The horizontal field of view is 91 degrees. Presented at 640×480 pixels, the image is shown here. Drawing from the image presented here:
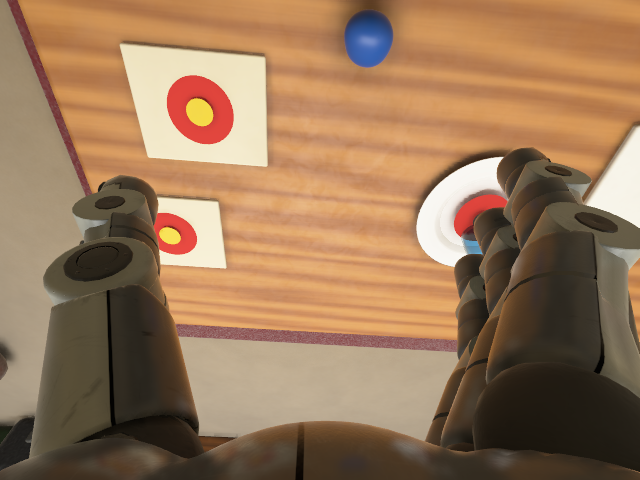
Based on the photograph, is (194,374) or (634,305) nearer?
(634,305)

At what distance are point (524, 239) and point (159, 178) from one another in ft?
2.10

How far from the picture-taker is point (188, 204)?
62.9cm

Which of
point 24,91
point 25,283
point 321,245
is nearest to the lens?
point 321,245

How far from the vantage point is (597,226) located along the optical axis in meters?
0.08

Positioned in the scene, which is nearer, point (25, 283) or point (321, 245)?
point (321, 245)

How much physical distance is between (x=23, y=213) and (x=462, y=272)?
1.61 m

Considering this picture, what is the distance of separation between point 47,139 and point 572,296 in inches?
55.37

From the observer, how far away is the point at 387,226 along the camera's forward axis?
666 millimetres

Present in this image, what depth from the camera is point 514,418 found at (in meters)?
0.04

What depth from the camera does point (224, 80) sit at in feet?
1.63

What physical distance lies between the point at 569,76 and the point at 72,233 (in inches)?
63.16

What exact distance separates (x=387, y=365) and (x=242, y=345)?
2.688ft

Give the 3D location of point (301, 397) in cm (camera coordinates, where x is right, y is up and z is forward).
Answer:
(-11.8, -100.4, 199.5)

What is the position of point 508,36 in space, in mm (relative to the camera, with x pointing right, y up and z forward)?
(280, 303, 466)

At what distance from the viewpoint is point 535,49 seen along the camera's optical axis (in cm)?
47.5

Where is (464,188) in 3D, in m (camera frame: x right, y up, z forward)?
(0.280, 0.100, 0.606)

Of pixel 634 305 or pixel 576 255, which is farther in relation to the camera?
pixel 634 305

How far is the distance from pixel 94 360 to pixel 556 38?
2.144 ft

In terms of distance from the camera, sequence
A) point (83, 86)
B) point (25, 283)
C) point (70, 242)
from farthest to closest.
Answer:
1. point (25, 283)
2. point (70, 242)
3. point (83, 86)

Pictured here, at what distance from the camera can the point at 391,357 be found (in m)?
1.74

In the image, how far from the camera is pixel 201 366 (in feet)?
5.91

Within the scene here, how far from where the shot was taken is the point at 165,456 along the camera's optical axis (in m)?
0.04
